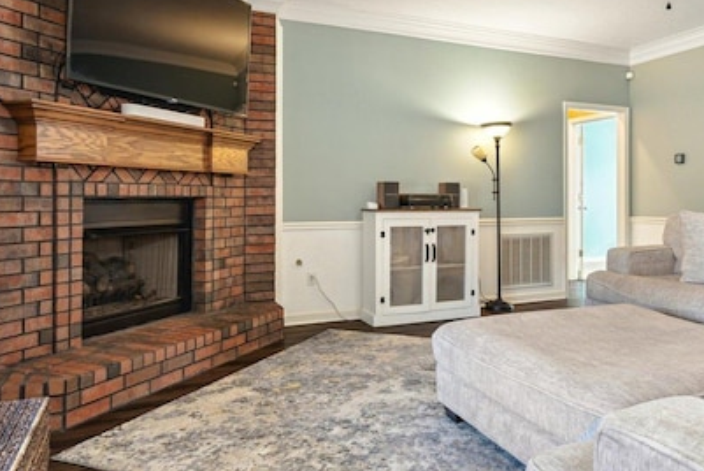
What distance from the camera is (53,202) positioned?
9.43 feet

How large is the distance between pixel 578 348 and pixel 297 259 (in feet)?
9.09

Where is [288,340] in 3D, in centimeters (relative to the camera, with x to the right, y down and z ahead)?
(-41, 70, 396)

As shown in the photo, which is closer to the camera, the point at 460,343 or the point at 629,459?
the point at 629,459

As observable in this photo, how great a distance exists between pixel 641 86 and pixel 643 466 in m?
5.34

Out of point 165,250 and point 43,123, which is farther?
point 165,250

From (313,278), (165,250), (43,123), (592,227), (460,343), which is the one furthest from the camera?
(592,227)

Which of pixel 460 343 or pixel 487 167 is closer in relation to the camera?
pixel 460 343

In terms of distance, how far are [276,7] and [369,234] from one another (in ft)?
5.93

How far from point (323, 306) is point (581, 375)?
2969 mm

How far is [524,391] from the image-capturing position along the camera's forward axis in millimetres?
1772

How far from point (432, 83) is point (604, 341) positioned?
3175mm

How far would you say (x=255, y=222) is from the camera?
4.17 meters

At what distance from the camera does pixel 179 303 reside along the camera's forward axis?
12.5ft

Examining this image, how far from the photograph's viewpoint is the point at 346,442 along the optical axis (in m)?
2.29

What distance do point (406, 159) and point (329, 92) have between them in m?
0.83

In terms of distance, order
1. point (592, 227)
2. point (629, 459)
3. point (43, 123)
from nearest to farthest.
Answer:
point (629, 459) → point (43, 123) → point (592, 227)

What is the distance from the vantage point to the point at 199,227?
149 inches

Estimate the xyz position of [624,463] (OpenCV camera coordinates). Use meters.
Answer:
(0.42, 0.35, 0.84)

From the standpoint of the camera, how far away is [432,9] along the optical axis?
4.25 m

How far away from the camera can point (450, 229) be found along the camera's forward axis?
14.6 feet

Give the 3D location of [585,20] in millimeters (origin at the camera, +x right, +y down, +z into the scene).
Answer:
(1932, -1780, 4342)

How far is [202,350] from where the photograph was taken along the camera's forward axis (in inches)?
129
